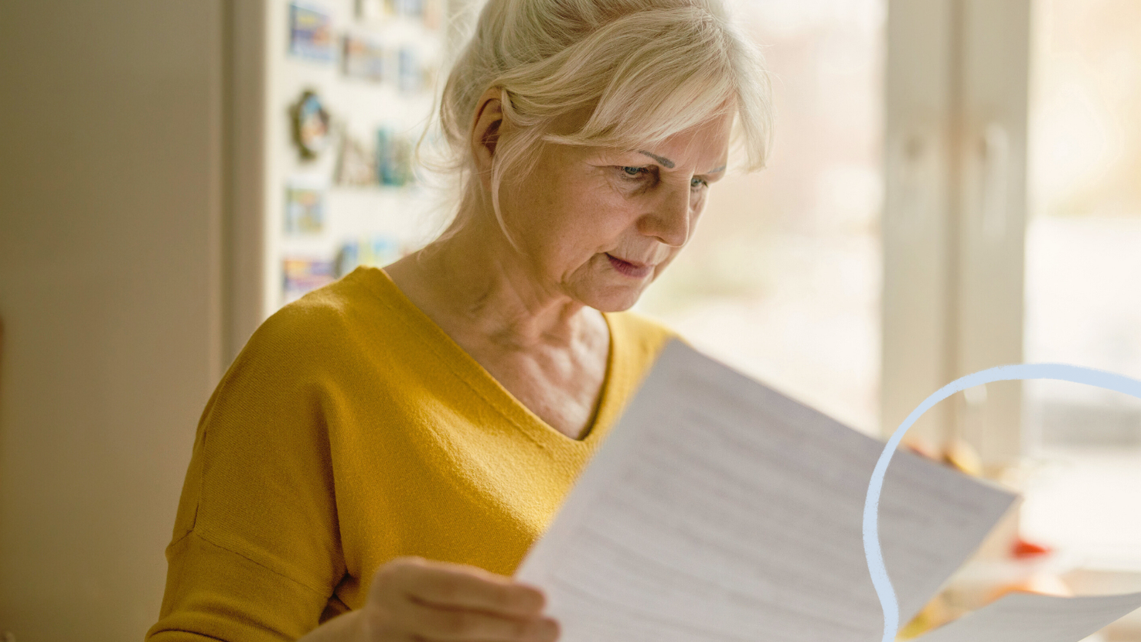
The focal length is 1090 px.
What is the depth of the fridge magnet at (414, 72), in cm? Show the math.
Edges: (412, 48), (412, 93)
Actual size ≈ 5.6 cm
Apparent size = 93 − 48 = 45 px
Distance = focal length × actual size ÷ apparent size = 1090 × 5.6 ÷ 45 = 135.6 cm
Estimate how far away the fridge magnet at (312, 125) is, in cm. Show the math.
Edges: (307, 89), (315, 159)
Actual size ≈ 7.6 cm
Apparent size = √((315 − 307)² + (159 − 89)²) = 70 px
Distance = focal length × actual size ÷ apparent size = 1090 × 7.6 ÷ 70 = 118.3 cm
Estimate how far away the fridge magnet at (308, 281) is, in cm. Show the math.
Edges: (282, 278), (335, 278)
Actual size ≈ 5.8 cm
Apparent size = 335 − 282 = 53 px
Distance = focal length × actual size ÷ apparent size = 1090 × 5.8 ÷ 53 = 119.3 cm
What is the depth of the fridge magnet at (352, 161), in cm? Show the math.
Edges: (345, 130), (345, 185)
Actual size ≈ 6.4 cm
Apparent size = 185 − 130 = 55 px
Distance = focal length × actual size ÷ apparent size = 1090 × 6.4 ÷ 55 = 126.8 cm
